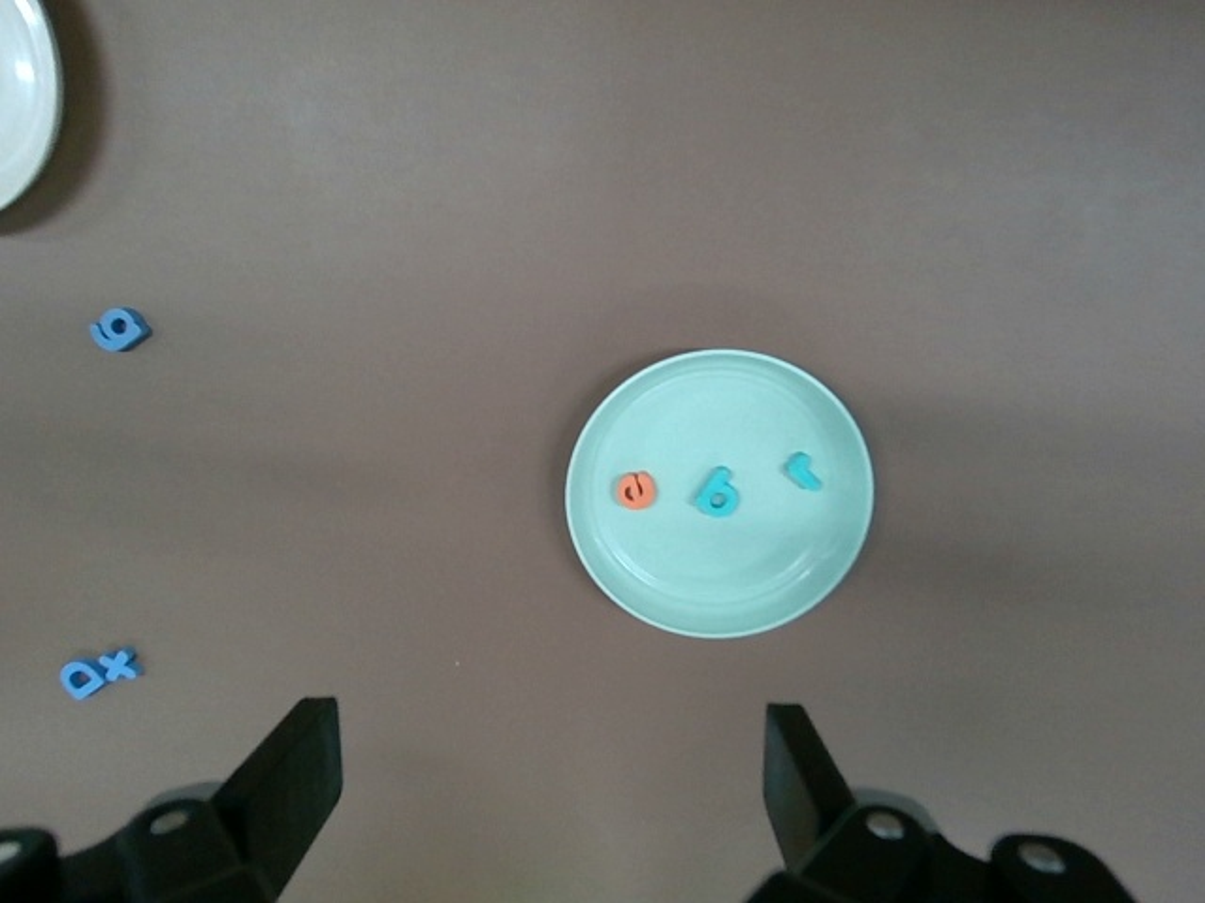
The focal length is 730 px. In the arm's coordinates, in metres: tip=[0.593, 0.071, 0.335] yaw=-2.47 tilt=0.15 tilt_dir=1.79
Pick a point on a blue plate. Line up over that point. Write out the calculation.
Blue plate: at (755, 456)
Spot straight below the gripper: (618, 421)
Gap right in the picture ≈ 0.092 m
Gap up in the picture ≈ -0.024 m
Picture right, in the arm's axes = (cos(yaw), sin(yaw)) = (cos(-2.47), sin(-2.47)) = (-0.783, -0.622)
Picture up, in the arm's axes = (-sin(yaw), cos(yaw)) = (0.622, -0.783)
Move = gap right · picture right + gap up · picture up = 0.092 · (-0.783, -0.622) + (-0.024) · (0.622, -0.783) = (-0.087, -0.038) m
Goal = tip + move = (0.593, 0.071) + (-0.087, -0.038) = (0.506, 0.033) m
Distance to move = √((-0.087)² + (-0.038)²) = 0.095 m
Lined up already (within 0.02 m)? 0.095 ≥ 0.02, so no
